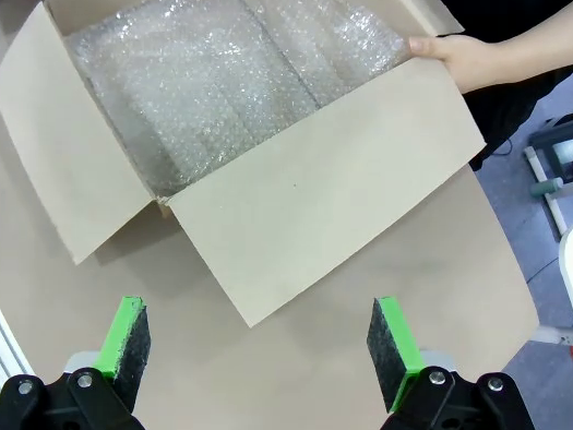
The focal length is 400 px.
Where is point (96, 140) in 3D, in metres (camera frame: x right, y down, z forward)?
(-0.159, -0.063, 0.302)

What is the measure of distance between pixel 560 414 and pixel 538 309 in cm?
59.3

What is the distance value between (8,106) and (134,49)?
0.17 meters

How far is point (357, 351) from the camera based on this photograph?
433 mm

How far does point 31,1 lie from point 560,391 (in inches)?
89.87

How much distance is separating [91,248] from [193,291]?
4.72 inches

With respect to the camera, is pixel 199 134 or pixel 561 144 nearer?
pixel 199 134

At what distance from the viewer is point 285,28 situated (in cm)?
44.2

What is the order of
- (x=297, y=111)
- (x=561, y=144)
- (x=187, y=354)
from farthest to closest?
(x=561, y=144) > (x=297, y=111) > (x=187, y=354)

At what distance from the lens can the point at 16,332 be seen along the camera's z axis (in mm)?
345

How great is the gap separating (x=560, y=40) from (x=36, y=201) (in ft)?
2.10

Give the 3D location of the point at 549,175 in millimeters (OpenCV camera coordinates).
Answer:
(1247, -185, 1576)

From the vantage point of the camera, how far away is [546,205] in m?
1.60

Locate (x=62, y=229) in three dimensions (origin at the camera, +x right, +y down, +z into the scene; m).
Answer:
(-0.213, 0.014, 0.335)

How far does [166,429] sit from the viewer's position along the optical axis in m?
0.37

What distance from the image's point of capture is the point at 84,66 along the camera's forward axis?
0.40 meters

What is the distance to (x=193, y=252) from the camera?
40.7cm

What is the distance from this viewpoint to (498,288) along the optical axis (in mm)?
493

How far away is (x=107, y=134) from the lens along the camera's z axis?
0.30 meters

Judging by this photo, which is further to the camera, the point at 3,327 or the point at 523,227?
the point at 523,227

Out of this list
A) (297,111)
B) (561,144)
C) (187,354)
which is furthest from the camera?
(561,144)

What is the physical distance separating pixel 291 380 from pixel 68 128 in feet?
1.13

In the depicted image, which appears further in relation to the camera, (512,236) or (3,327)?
(512,236)
